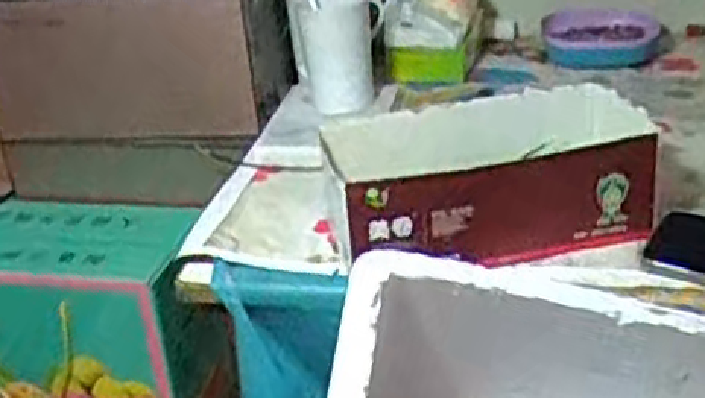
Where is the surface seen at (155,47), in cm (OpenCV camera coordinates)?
(-19.5, -15.0, 98.7)

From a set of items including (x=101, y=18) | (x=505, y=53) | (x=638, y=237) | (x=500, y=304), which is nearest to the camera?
(x=500, y=304)

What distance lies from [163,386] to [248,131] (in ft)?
0.910

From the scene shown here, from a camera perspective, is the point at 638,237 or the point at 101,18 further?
the point at 101,18

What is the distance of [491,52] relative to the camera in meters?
1.129

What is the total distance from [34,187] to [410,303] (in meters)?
0.591

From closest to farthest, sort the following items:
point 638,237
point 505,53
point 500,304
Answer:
1. point 500,304
2. point 638,237
3. point 505,53

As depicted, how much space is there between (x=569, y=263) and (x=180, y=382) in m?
0.468

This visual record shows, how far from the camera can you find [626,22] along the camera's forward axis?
1196mm

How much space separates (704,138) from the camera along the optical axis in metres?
0.965

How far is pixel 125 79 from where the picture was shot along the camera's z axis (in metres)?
1.027

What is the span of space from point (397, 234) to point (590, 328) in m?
0.161

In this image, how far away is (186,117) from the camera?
1035 millimetres

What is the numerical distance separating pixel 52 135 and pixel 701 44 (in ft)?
2.469

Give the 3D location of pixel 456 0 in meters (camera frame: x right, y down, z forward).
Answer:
(0.112, -0.214, 1.086)

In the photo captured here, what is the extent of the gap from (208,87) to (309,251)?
0.246m

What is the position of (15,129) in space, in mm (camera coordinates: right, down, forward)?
(-375, -77, 1106)

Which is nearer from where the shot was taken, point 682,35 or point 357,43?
point 357,43

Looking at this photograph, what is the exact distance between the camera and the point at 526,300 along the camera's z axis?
693 millimetres

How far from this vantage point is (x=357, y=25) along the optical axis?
1.052 meters

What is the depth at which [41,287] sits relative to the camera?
38.75 inches

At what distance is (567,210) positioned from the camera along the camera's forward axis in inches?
30.96

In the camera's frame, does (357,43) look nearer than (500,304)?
No
